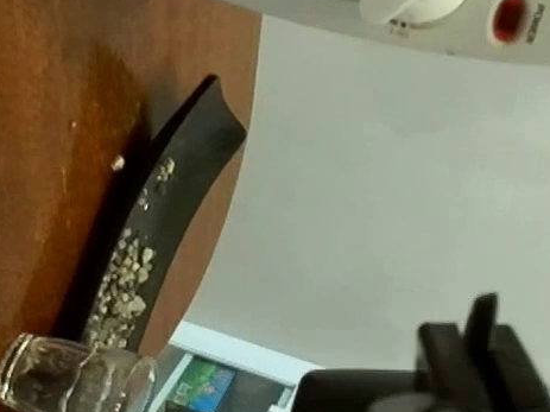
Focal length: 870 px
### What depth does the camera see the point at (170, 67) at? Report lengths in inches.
20.2 in.

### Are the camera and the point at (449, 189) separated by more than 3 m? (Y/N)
N.

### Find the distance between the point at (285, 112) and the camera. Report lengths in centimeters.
214.0 cm.

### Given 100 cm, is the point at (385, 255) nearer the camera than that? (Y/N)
N.

